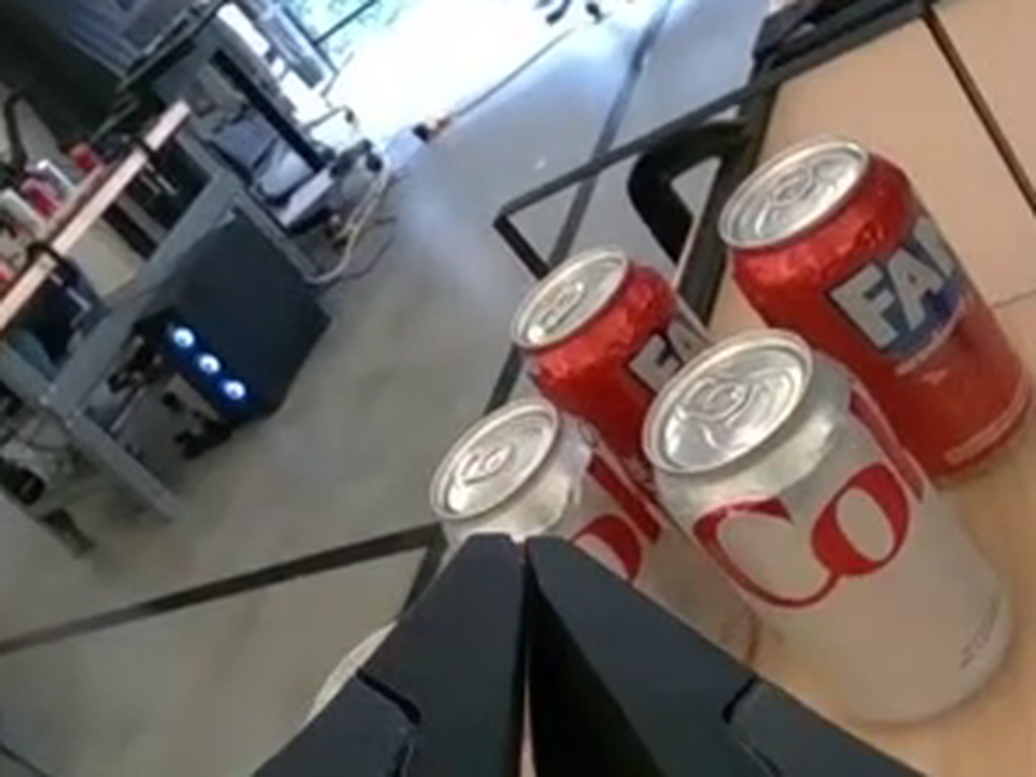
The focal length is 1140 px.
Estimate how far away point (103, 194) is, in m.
3.587
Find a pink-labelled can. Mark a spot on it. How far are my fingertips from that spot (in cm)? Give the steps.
Where the fingertips would meet: pixel (514, 589), depth ≈ 11.0 cm
Pink-labelled can: pixel (813, 512), depth ≈ 30.8 cm
Ahead = object depth - fingertip depth = 30.8 - 11.0 = 19.8 cm
Right of the fingertips ≈ 10.0 cm
Down from the fingertips ≈ 1.4 cm
Distance = √(ahead² + right² + down²) = √(19.8² + 10.0² + 1.4²) = 22.2 cm
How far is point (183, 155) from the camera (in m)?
4.130
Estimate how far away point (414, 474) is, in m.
2.749
